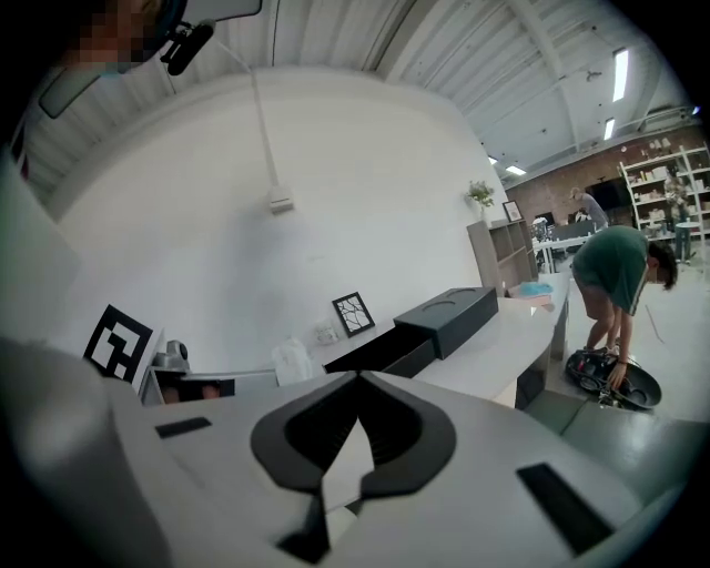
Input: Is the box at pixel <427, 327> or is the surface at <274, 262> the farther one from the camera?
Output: The surface at <274, 262>
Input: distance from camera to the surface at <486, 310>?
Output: 334 millimeters
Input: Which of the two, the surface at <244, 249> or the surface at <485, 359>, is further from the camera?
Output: The surface at <244, 249>
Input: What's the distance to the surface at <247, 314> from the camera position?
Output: 537 millimeters
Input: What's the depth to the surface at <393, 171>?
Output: 752 millimeters
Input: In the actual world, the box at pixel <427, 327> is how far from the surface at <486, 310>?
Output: 175 millimeters
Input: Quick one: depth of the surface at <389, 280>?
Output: 713 millimeters
